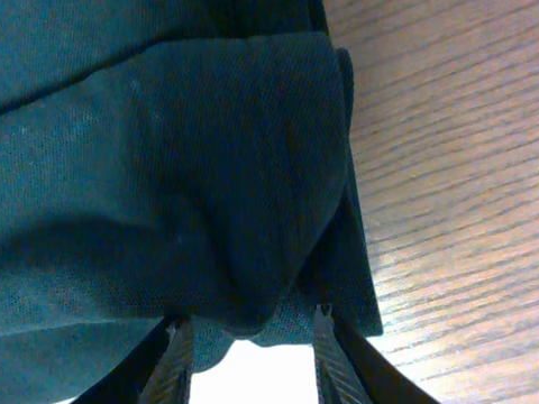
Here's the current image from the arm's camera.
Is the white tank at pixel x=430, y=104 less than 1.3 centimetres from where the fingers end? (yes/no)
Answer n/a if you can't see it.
n/a
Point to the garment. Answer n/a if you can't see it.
x=230, y=225
